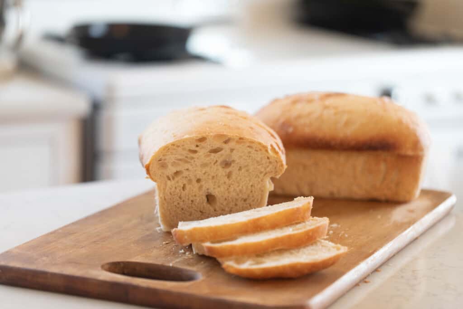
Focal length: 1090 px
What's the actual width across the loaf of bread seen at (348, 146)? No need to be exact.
11 cm

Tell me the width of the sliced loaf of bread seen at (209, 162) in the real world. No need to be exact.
13 cm

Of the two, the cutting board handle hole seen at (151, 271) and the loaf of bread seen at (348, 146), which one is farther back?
The loaf of bread

